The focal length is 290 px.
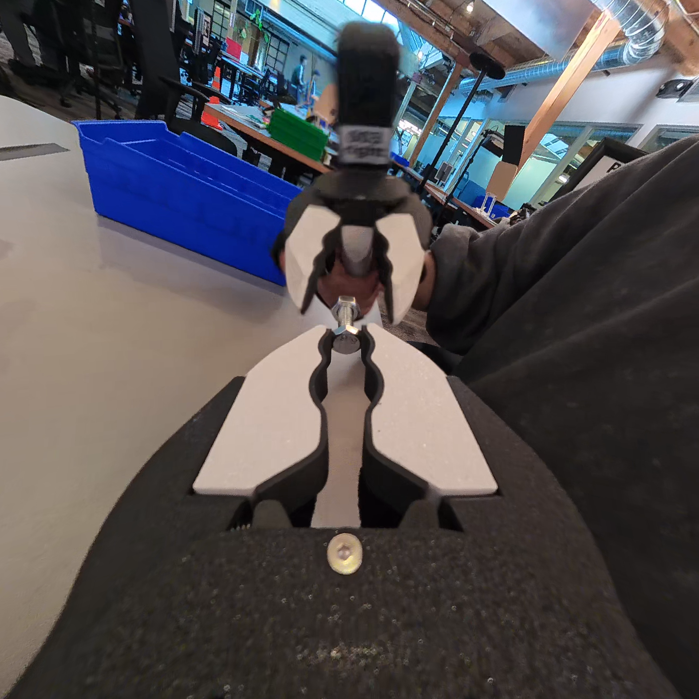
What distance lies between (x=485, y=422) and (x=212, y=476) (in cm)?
6.8

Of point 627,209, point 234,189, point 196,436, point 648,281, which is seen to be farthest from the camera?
point 234,189

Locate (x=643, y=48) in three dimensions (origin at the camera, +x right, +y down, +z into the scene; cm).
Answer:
(286.1, -293.5, 285.7)

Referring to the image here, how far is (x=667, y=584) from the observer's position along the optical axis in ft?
0.60

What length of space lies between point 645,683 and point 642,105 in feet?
18.31

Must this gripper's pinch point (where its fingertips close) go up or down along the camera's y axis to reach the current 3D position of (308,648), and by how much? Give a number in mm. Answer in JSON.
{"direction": "down", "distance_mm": 50}

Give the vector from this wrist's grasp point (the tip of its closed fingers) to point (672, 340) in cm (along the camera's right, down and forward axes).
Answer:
(24.9, 0.3, 8.2)

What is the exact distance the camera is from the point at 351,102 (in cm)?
19.3

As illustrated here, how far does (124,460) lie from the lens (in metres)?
0.20

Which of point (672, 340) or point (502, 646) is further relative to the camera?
point (672, 340)

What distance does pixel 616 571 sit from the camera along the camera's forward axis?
20.4cm

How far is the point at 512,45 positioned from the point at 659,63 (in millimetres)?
2061

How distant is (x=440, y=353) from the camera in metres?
0.55

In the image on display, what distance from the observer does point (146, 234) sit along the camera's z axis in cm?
41.4

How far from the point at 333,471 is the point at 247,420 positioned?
0.21 meters

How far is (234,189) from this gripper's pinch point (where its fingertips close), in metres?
0.54

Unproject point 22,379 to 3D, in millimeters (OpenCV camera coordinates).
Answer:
(-238, 22, 213)

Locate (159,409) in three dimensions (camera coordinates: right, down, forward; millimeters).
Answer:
(-155, 49, 239)

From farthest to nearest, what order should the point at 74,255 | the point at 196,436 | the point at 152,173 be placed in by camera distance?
the point at 152,173, the point at 74,255, the point at 196,436

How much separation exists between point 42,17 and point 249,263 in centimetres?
385.5

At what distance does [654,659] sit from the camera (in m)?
0.17

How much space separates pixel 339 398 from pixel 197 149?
509mm

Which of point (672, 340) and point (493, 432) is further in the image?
point (672, 340)

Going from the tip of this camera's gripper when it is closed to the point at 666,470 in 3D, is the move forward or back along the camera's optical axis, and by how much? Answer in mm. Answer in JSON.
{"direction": "forward", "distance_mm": 60}

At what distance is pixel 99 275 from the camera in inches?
12.57

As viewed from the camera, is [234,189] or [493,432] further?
[234,189]

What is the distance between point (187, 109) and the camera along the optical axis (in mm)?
4216
